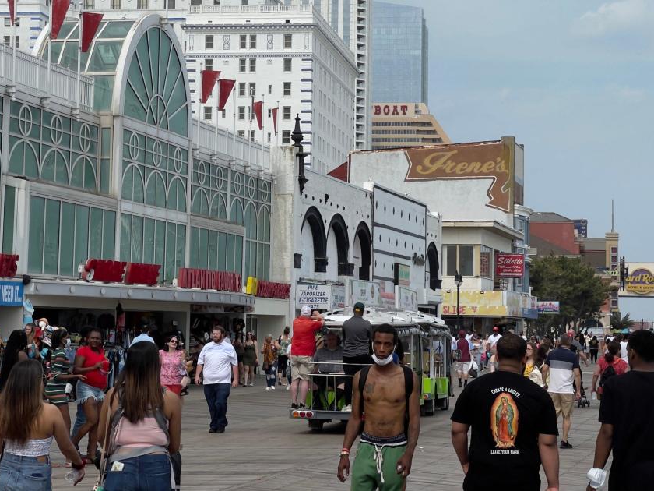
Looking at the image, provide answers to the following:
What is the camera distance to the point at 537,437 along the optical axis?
7.41m

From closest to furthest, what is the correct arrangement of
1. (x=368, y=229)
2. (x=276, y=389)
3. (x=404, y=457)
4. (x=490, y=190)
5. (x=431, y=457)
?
(x=404, y=457) → (x=431, y=457) → (x=276, y=389) → (x=368, y=229) → (x=490, y=190)

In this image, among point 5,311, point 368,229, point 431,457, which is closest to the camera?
point 431,457

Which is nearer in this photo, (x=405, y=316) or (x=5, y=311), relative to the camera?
(x=405, y=316)

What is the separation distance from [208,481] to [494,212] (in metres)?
65.4

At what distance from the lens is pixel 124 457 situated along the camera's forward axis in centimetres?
767

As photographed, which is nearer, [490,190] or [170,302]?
[170,302]

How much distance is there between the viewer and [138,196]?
36.0 meters

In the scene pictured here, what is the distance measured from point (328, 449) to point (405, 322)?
5188 millimetres

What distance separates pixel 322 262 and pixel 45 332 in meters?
24.4

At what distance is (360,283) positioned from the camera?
1787 inches

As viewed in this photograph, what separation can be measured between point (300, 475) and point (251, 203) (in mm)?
31109

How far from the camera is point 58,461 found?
15.7 metres

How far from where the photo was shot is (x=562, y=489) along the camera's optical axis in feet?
45.3

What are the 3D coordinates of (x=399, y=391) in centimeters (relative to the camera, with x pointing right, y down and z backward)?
(54, 109, -917)

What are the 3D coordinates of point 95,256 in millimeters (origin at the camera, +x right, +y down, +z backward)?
(-6378, 311, -33707)

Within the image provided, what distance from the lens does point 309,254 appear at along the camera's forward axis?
160 feet

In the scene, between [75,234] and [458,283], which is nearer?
[75,234]

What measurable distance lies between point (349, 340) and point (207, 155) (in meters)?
22.5

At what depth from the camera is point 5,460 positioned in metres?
7.68

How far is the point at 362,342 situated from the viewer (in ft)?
63.9

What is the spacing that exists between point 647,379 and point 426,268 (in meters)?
58.1

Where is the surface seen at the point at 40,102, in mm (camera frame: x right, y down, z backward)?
(-7226, -3608, -30908)
